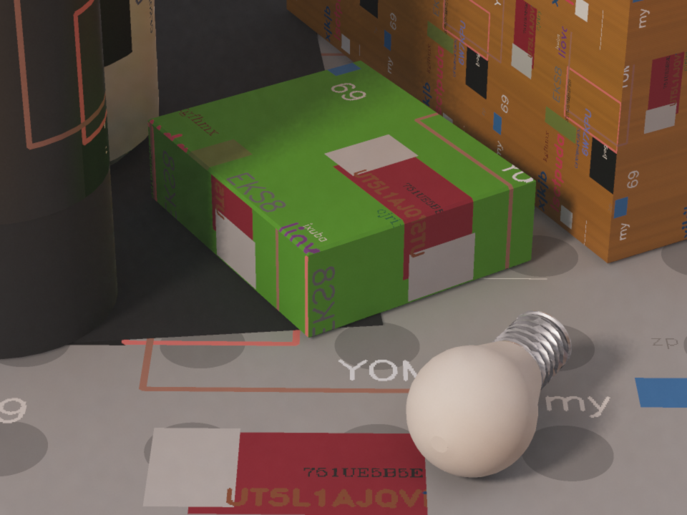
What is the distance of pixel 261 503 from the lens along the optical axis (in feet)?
1.540

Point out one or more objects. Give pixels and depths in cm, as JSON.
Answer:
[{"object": "box", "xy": [340, 194], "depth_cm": 53.8}]

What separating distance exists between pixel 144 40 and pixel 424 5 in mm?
86

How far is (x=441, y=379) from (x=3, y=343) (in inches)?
4.79

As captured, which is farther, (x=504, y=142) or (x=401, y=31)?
(x=401, y=31)

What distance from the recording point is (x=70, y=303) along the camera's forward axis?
51.9cm

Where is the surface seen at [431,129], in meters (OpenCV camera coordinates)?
(0.025, -0.036, 0.570)

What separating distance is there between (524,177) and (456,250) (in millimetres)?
28

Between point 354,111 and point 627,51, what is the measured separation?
0.090 m

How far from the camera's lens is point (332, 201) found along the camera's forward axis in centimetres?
53.5

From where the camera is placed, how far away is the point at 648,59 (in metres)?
0.530

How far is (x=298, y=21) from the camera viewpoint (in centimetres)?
69.4

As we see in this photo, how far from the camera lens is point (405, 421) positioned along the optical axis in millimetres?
497

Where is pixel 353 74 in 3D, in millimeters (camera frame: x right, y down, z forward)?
(3, -55, 600)

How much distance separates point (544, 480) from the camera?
1.567 feet

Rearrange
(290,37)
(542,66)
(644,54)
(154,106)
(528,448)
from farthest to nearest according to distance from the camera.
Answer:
(290,37) → (154,106) → (542,66) → (644,54) → (528,448)

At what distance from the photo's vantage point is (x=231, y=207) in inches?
21.42

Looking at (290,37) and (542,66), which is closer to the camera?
(542,66)
